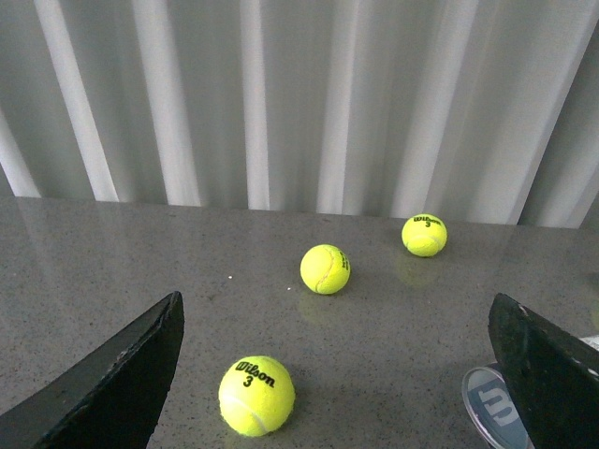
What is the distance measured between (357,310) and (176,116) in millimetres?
430

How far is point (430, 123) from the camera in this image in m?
0.62

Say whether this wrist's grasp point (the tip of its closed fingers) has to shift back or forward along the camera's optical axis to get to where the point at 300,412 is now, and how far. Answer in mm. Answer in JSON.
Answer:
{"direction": "forward", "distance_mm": 259}

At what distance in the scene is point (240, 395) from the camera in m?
0.32

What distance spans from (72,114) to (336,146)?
1.486ft

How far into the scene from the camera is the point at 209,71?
0.61 meters

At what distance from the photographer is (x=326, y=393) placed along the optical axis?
38.2 cm

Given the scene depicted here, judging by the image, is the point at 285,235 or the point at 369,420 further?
the point at 285,235

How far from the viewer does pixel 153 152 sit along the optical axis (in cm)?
68.9

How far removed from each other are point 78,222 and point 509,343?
715mm

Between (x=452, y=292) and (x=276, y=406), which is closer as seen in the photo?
(x=276, y=406)

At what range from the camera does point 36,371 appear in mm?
387

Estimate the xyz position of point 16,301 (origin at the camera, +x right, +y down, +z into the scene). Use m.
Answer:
(-0.363, 0.092, 0.475)

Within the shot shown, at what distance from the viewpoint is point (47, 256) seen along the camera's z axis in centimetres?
56.2

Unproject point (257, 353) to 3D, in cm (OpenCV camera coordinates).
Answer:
(-4.7, 13.9, 42.2)

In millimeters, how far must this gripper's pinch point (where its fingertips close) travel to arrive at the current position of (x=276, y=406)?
257

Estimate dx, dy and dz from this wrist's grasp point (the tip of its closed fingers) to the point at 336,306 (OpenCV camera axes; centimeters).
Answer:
(4.1, 8.0, 39.5)

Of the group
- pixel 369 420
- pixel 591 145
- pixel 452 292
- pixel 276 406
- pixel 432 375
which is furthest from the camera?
pixel 591 145

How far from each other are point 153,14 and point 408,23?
14.73 inches

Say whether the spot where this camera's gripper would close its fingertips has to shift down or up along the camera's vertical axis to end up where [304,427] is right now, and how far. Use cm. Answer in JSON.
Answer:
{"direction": "down", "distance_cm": 16.4}

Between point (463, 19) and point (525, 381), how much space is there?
1.933ft

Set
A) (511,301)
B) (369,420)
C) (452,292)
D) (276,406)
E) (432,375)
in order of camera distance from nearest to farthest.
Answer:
(511,301)
(276,406)
(369,420)
(432,375)
(452,292)

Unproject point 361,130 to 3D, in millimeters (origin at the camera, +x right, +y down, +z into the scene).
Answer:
(106, -168, 631)

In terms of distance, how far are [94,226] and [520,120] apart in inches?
29.21

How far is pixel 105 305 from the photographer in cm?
47.7

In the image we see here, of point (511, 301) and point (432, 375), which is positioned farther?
point (432, 375)

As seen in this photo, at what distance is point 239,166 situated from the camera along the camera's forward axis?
2.287ft
